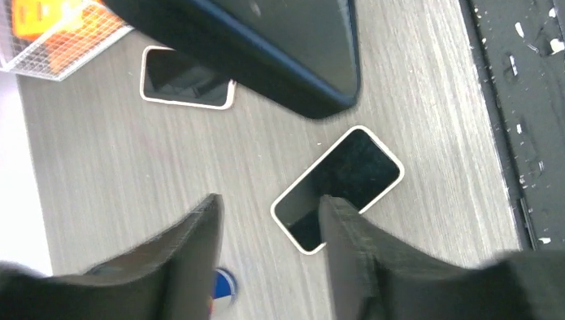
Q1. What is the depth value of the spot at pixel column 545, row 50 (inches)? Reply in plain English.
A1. Along the camera's viewing axis, the spot at pixel column 545, row 50 is 12.5 inches out.

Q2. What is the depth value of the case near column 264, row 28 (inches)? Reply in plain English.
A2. Along the camera's viewing axis, the case near column 264, row 28 is 2.7 inches out.

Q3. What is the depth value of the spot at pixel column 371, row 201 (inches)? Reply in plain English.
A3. Along the camera's viewing axis, the spot at pixel column 371, row 201 is 14.8 inches out.

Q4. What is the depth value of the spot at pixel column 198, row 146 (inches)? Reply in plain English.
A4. Along the camera's viewing axis, the spot at pixel column 198, row 146 is 18.8 inches out.

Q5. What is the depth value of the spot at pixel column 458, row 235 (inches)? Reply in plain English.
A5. Along the camera's viewing axis, the spot at pixel column 458, row 235 is 13.8 inches out.

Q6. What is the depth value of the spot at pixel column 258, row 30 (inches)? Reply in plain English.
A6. Along the camera's viewing axis, the spot at pixel column 258, row 30 is 2.7 inches out.

